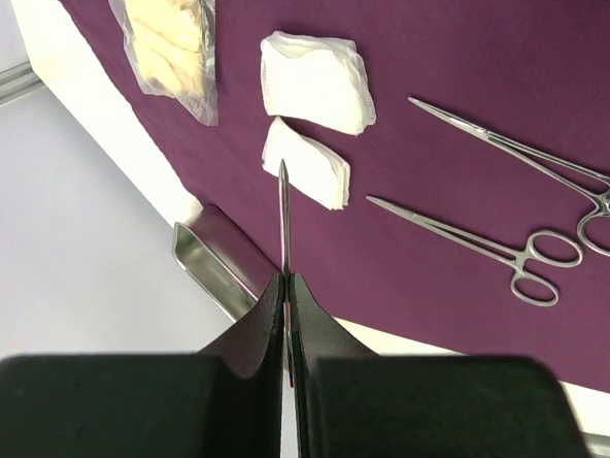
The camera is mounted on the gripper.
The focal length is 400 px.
Of the two, pixel (419,125) and pixel (406,214), which is closest to the camera? Format: JSON
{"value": "pixel (419,125)"}
Of the two, pixel (551,178) and pixel (110,235), which is closest to the camera? Format: JSON
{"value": "pixel (551,178)"}
Of the two, pixel (231,58) and pixel (223,158), which is closest to the camera? Format: JSON
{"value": "pixel (231,58)"}
